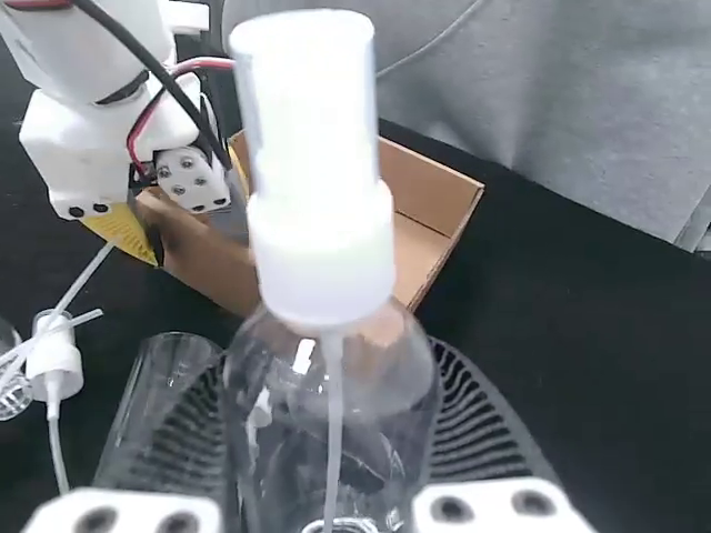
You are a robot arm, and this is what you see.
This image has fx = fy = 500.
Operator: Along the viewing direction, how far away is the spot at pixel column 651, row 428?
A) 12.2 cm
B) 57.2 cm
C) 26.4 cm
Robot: C)
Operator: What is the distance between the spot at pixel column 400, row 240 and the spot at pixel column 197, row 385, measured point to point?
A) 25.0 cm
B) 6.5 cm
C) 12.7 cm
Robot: A)
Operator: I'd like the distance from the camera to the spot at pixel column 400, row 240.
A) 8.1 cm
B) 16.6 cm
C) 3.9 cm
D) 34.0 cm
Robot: D)
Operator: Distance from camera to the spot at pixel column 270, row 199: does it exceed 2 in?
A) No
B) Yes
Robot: B)
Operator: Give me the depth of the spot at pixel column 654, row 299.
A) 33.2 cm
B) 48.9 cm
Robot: A)
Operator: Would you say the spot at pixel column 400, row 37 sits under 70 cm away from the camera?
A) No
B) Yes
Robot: B)
